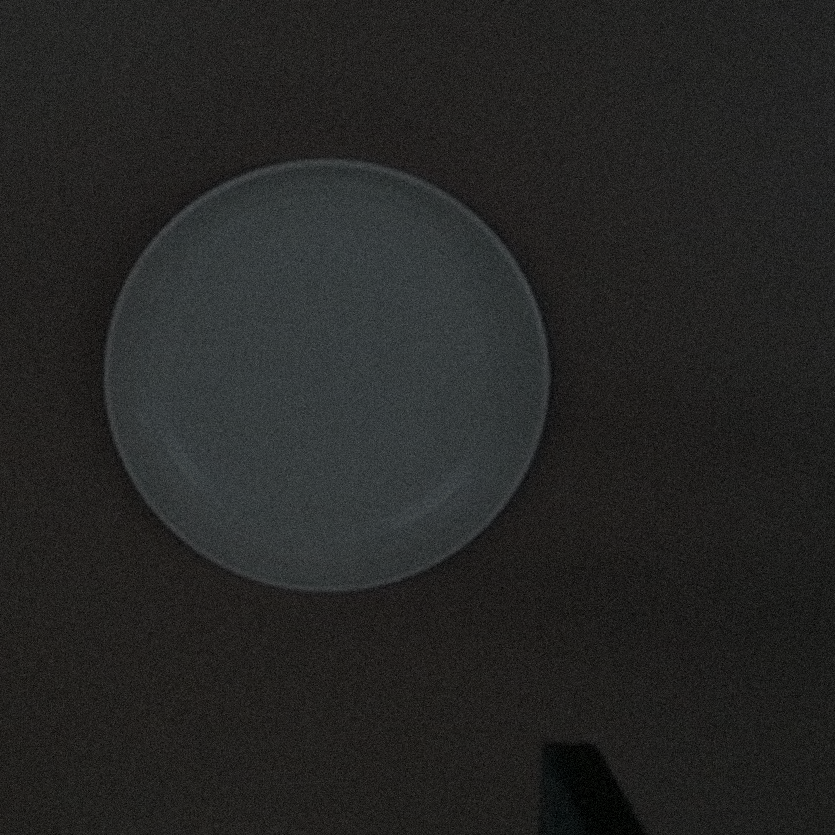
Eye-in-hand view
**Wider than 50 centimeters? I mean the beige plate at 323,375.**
no

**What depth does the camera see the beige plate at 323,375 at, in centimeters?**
52.2 centimeters

